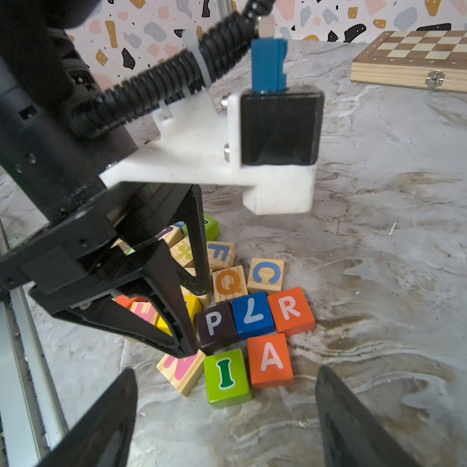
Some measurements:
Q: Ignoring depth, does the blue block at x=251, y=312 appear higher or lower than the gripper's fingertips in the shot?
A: higher
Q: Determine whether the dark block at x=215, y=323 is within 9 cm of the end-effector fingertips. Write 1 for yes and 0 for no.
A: 0
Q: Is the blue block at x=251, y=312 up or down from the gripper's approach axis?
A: down
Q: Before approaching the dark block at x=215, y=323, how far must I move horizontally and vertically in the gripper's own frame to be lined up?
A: 1.1 cm left, then 7.0 cm down
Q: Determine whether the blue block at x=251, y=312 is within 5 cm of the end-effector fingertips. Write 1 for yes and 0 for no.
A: 0
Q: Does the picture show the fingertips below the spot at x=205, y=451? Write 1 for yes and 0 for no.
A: 0
